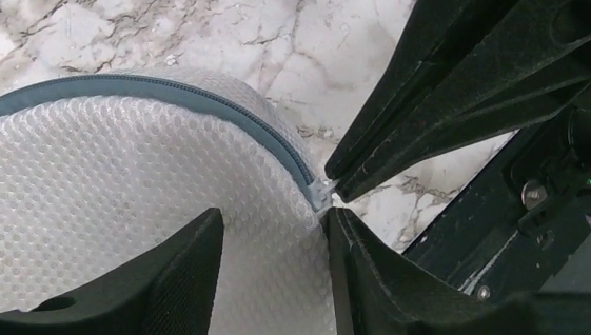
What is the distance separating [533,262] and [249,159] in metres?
0.362

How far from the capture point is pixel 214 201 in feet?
0.460

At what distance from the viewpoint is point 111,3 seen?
27.7cm

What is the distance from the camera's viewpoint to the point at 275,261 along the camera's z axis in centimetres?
14.3

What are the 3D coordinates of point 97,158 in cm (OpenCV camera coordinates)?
(-6.0, -0.3, 13.7)

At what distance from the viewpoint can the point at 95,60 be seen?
10.76 inches

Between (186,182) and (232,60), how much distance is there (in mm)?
183

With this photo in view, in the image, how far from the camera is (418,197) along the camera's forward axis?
1.189ft

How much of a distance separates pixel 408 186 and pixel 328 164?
0.757 feet

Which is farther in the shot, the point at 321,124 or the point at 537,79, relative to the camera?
the point at 321,124

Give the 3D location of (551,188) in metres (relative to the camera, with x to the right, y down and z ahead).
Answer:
(0.231, 0.019, 0.410)

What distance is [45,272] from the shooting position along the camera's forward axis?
0.148 metres

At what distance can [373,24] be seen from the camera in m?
0.348

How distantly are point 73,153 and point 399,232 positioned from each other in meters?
0.269

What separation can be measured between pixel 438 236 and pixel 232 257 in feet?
0.869

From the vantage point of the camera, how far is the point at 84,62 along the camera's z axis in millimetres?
271

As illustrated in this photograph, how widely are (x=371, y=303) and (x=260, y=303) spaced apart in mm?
81

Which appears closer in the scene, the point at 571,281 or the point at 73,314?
the point at 73,314

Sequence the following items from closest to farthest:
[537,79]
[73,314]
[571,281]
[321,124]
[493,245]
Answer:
[73,314] < [537,79] < [321,124] < [493,245] < [571,281]

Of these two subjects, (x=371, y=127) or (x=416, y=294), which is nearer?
(x=416, y=294)

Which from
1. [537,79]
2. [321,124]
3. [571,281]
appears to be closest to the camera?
[537,79]

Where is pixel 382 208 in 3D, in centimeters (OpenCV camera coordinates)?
(6.7, 3.1, 35.0)

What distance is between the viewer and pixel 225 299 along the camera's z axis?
0.484 feet
